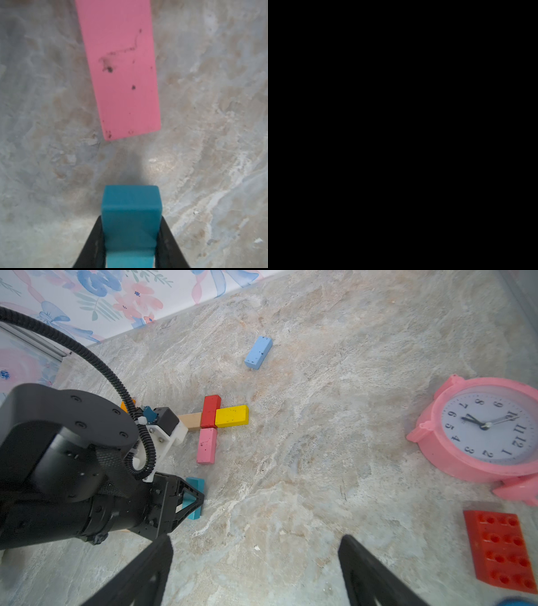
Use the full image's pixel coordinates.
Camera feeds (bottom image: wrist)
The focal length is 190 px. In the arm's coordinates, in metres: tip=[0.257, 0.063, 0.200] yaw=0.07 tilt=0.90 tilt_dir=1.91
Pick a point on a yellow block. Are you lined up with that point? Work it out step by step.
Yellow block: pixel (232, 416)
Going straight down, the gripper lands at: (300, 530)
Gap right in the picture ≈ -0.108 m
Gap up in the picture ≈ 0.175 m
Picture right, in the arm's axes = (cos(yaw), sin(yaw)) = (cos(0.07), sin(0.07)) = (0.998, 0.070)
Picture up, in the arm's axes = (-sin(yaw), cos(yaw)) = (-0.070, 0.998)
Move = gap right × picture right + gap up × picture up = -0.108 × (0.998, 0.070) + 0.175 × (-0.070, 0.998) = (-0.120, 0.167) m
New position = tip + move = (0.257, 0.063) + (-0.120, 0.167) = (0.137, 0.230) m
Distance to move = √((-0.120)² + 0.167²) = 0.206 m
Lined up (within 0.02 m)? 0.206 ≥ 0.02, so no
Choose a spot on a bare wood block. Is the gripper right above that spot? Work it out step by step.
Bare wood block: pixel (191, 420)
Going straight down, the gripper lands at: (300, 530)
Gap right in the picture ≈ -0.195 m
Gap up in the picture ≈ 0.180 m
Picture right, in the arm's axes = (cos(yaw), sin(yaw)) = (cos(0.07), sin(0.07)) = (0.998, 0.070)
Picture up, in the arm's axes = (-sin(yaw), cos(yaw)) = (-0.070, 0.998)
Move = gap right × picture right + gap up × picture up = -0.195 × (0.998, 0.070) + 0.180 × (-0.070, 0.998) = (-0.207, 0.166) m
New position = tip + move = (0.257, 0.063) + (-0.207, 0.166) = (0.050, 0.229) m
Distance to move = √((-0.207)² + 0.166²) = 0.265 m
Lined up (within 0.02 m)? 0.265 ≥ 0.02, so no
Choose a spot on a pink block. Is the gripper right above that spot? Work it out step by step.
Pink block: pixel (206, 445)
Going straight down, the gripper lands at: (300, 530)
Gap right in the picture ≈ -0.154 m
Gap up in the picture ≈ 0.127 m
Picture right, in the arm's axes = (cos(yaw), sin(yaw)) = (cos(0.07), sin(0.07)) = (0.998, 0.070)
Picture up, in the arm's axes = (-sin(yaw), cos(yaw)) = (-0.070, 0.998)
Move = gap right × picture right + gap up × picture up = -0.154 × (0.998, 0.070) + 0.127 × (-0.070, 0.998) = (-0.163, 0.116) m
New position = tip + move = (0.257, 0.063) + (-0.163, 0.116) = (0.094, 0.179) m
Distance to move = √((-0.163)² + 0.116²) = 0.200 m
Lined up (within 0.02 m)? 0.200 ≥ 0.02, so no
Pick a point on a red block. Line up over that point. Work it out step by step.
Red block: pixel (210, 410)
Going straight down, the gripper lands at: (300, 530)
Gap right in the picture ≈ -0.153 m
Gap up in the picture ≈ 0.193 m
Picture right, in the arm's axes = (cos(yaw), sin(yaw)) = (cos(0.07), sin(0.07)) = (0.998, 0.070)
Picture up, in the arm's axes = (-sin(yaw), cos(yaw)) = (-0.070, 0.998)
Move = gap right × picture right + gap up × picture up = -0.153 × (0.998, 0.070) + 0.193 × (-0.070, 0.998) = (-0.166, 0.182) m
New position = tip + move = (0.257, 0.063) + (-0.166, 0.182) = (0.091, 0.245) m
Distance to move = √((-0.166)² + 0.182²) = 0.246 m
Lined up before the move (within 0.02 m)? 0.246 ≥ 0.02, so no
